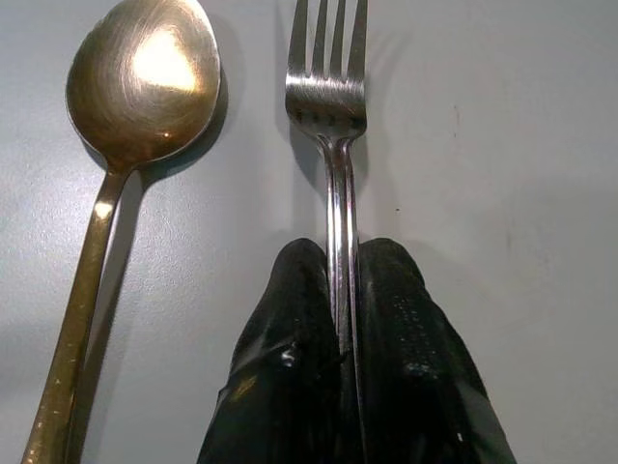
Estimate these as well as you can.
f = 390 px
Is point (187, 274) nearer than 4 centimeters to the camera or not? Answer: no
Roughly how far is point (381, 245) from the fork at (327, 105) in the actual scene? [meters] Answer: 0.044 meters
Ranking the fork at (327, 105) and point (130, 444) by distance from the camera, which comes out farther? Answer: the fork at (327, 105)
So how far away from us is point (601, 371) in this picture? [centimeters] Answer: 10.4 centimeters
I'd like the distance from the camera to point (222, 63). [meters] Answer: 0.122 meters
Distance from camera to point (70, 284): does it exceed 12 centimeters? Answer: no
